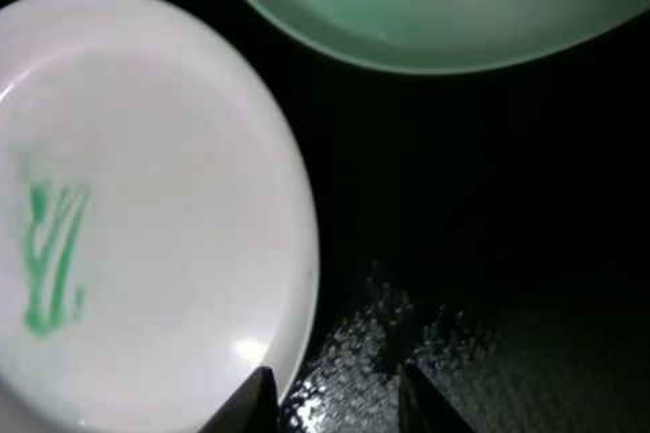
How far does the smooth wet white plate at (94, 99) sit to either side of the jaws?
[a] right 9 centimetres
[b] left 9 centimetres
[b] left 9 centimetres
Please estimate how far the smooth wet white plate at (94, 99) lies ahead of the gripper tips along its pointing axis.
[a] 11 centimetres
[b] 7 centimetres
[a] 11 centimetres
